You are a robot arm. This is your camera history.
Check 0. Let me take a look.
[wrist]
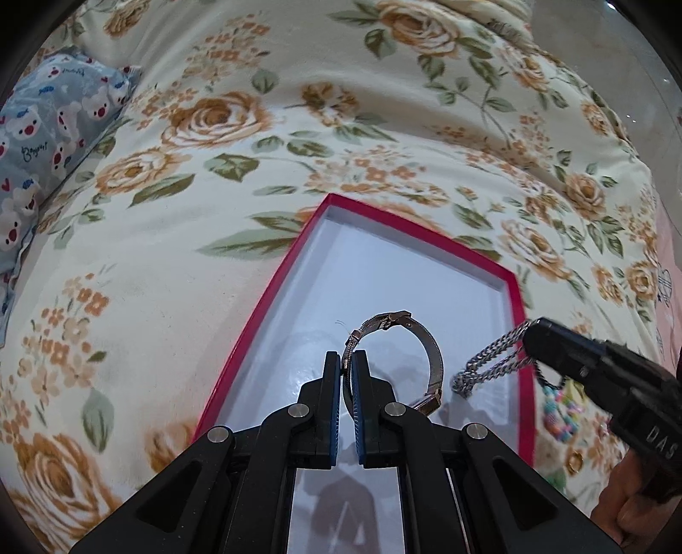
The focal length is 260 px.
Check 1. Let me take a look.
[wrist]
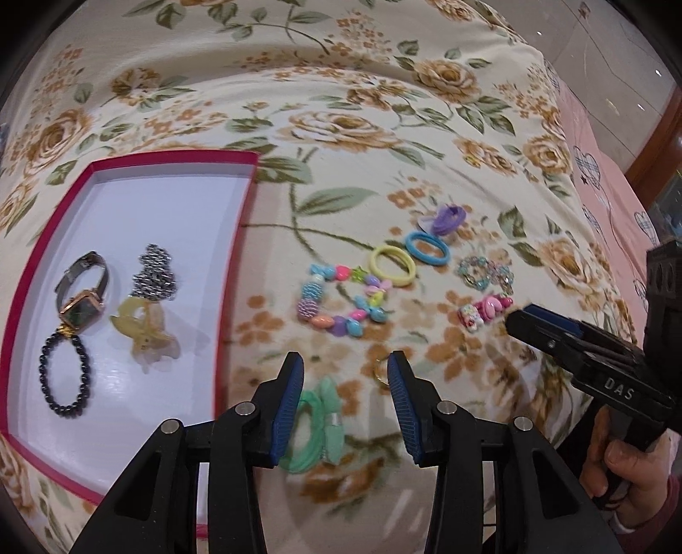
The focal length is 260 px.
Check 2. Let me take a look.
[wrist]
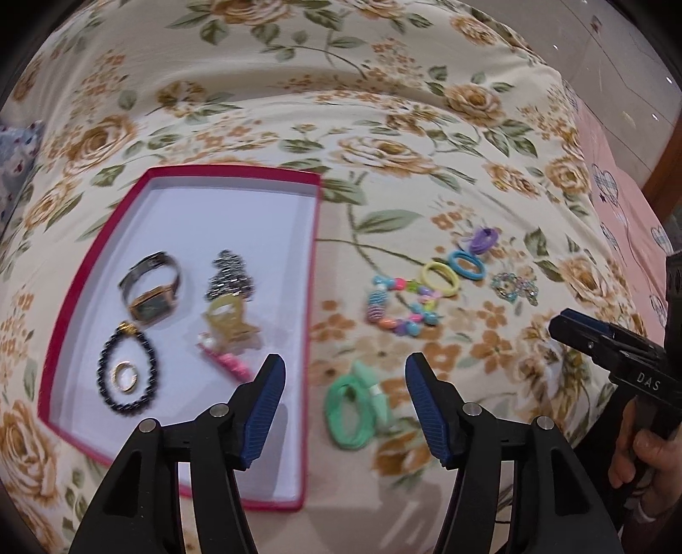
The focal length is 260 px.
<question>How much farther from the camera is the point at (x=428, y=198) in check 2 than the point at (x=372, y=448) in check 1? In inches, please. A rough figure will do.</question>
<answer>7</answer>
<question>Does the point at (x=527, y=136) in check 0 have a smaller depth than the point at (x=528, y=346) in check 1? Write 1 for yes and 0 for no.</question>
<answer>0</answer>
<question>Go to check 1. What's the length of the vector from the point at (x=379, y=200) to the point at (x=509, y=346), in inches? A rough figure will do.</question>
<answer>7</answer>
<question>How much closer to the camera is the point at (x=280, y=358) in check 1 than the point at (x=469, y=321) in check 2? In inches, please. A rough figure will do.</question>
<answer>2</answer>
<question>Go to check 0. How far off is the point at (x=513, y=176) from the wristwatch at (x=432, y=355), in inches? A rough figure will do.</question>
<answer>20</answer>
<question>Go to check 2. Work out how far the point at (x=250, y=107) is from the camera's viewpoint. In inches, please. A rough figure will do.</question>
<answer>15</answer>
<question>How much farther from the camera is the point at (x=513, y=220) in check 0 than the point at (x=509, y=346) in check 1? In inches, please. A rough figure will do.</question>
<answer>7</answer>
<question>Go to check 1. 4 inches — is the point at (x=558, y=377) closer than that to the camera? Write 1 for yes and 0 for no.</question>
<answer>0</answer>
